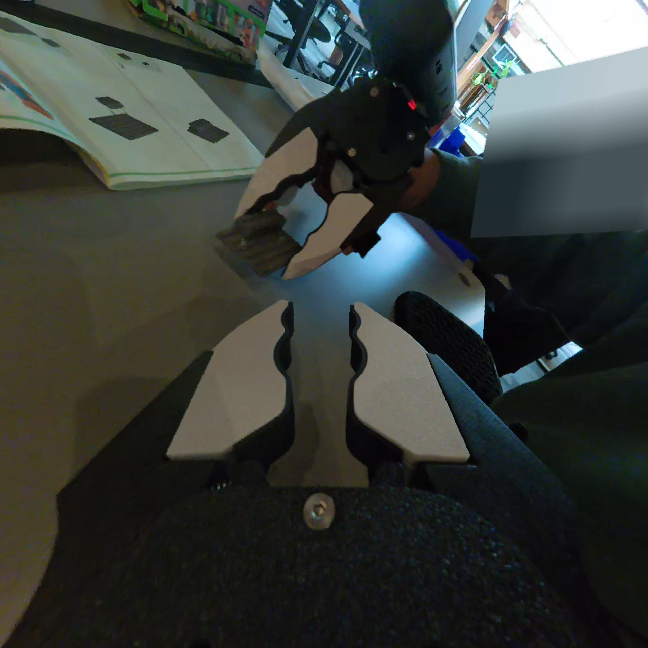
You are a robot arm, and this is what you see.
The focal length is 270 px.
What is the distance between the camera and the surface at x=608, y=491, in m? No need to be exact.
Around 0.17 m.
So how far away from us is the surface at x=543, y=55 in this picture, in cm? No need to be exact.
Around 423 cm.
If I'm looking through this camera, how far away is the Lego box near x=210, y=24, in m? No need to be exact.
Around 0.39 m.
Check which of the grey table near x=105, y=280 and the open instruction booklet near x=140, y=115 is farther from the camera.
The open instruction booklet.
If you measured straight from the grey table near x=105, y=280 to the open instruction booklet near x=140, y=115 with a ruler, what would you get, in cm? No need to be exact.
Around 19 cm.
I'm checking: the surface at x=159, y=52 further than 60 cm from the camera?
No.
